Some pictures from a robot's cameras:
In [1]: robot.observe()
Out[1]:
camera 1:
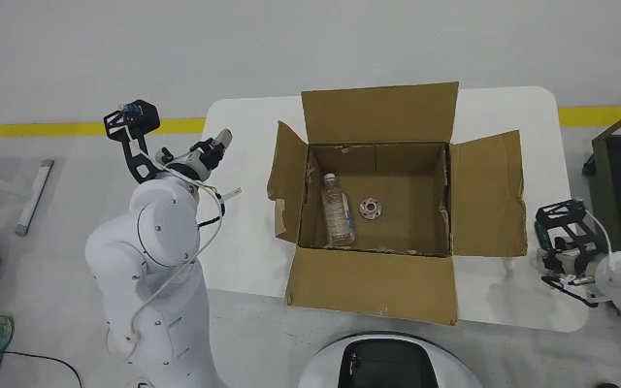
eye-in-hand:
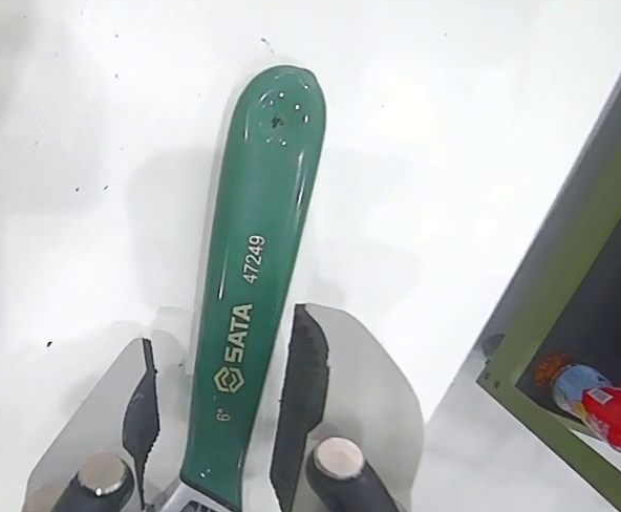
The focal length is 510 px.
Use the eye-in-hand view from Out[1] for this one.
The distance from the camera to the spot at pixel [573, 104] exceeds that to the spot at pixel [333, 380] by 0.04 m.
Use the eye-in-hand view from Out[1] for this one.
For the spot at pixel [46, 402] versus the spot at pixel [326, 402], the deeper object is the spot at pixel [46, 402].
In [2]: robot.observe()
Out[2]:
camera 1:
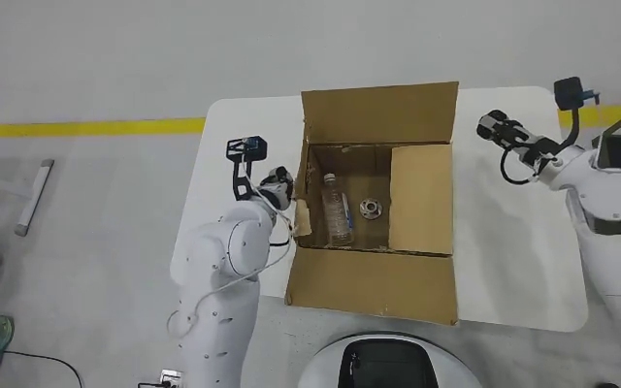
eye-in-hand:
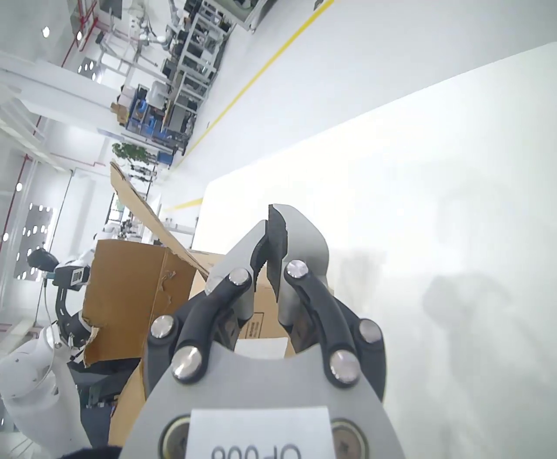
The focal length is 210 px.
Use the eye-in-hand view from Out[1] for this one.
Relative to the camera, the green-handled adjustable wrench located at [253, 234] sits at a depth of 0.12 m.
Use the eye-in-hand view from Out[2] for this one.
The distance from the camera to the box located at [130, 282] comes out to 0.40 m.
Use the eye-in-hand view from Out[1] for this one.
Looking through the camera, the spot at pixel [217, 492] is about 0.13 m away.
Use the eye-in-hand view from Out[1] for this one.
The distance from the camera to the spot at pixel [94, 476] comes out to 0.07 m.
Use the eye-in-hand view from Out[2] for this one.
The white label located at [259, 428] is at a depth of 0.05 m.
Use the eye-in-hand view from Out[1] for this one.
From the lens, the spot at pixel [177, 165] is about 0.12 m away.
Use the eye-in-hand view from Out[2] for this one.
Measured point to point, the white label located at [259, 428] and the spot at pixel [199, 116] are 5.57 m apart.
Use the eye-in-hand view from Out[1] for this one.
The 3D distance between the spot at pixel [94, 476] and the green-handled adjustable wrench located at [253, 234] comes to 0.06 m.
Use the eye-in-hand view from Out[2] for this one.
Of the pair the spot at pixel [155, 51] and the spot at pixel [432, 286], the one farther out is the spot at pixel [155, 51].
